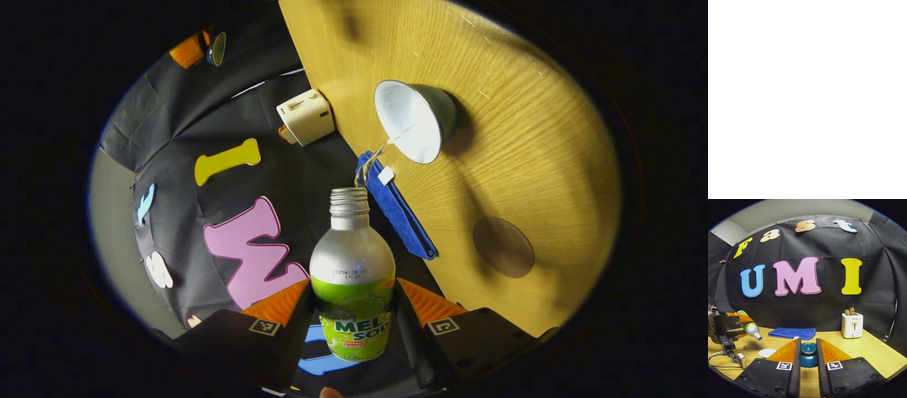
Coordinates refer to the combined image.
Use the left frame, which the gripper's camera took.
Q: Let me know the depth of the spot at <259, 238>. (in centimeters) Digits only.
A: 46.5
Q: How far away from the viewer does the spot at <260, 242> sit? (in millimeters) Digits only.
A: 462
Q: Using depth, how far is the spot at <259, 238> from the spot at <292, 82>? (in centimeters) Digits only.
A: 60.6
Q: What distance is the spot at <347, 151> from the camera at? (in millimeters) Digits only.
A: 605
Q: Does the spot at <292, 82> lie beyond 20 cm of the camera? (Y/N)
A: Y
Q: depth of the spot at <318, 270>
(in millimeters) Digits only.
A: 104
